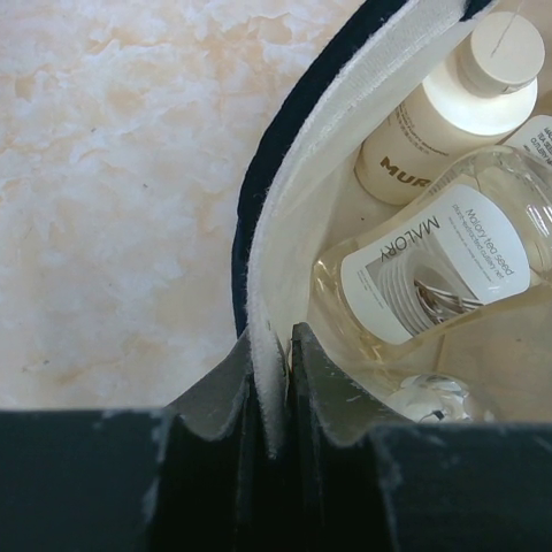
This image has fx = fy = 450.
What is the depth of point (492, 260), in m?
0.224
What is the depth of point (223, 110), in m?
0.356
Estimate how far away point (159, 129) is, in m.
0.348
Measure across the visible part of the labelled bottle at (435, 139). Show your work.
Real size ≈ 14.0 cm
Edges: (378, 198), (538, 34)
Size in pixels = √((538 - 378)² + (198 - 34)²) = 229 px
